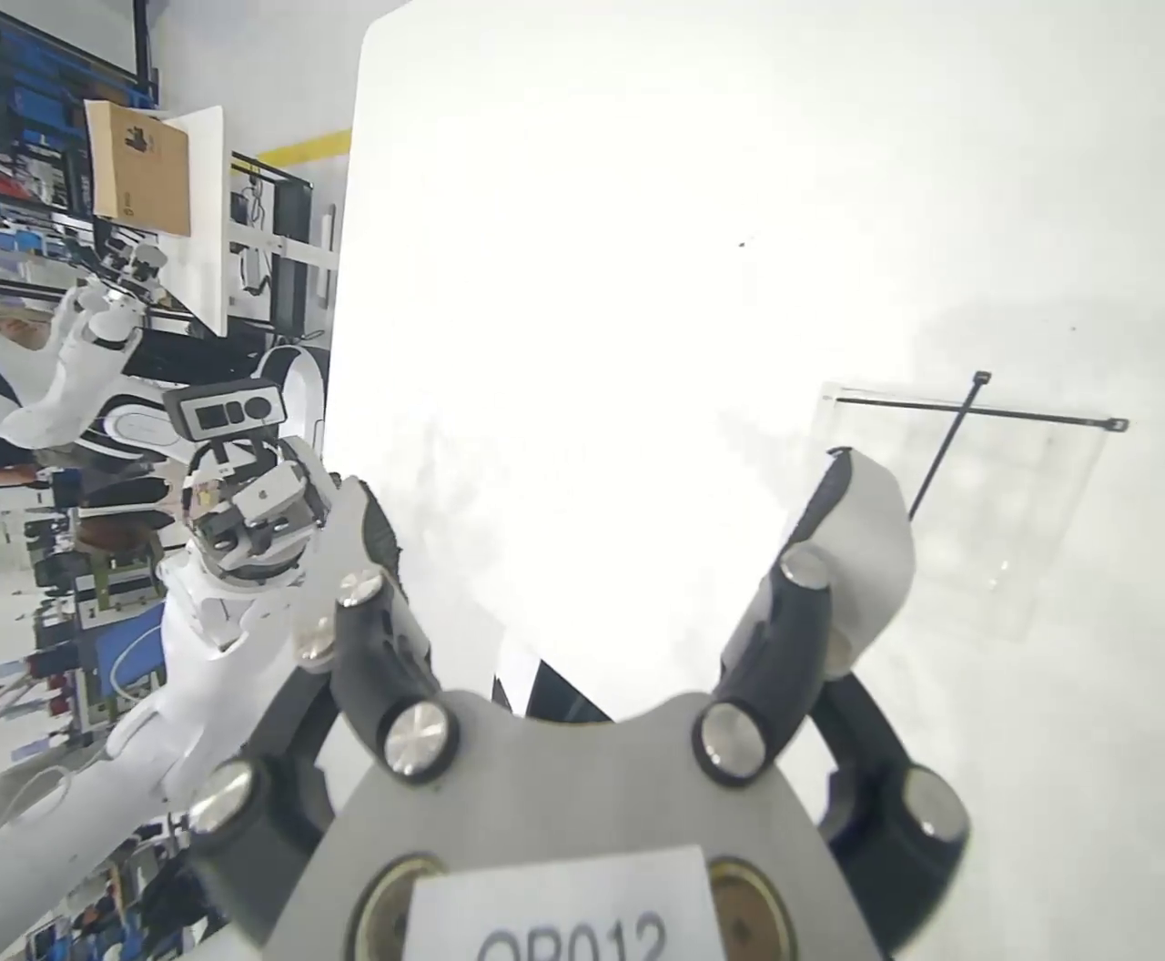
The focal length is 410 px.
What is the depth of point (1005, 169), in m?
0.18
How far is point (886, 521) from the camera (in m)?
0.08
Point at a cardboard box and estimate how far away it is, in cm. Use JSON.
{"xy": [139, 155], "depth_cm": 112.3}
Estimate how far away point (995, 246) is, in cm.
18.9
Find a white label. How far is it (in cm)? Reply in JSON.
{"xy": [629, 905], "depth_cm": 4.3}
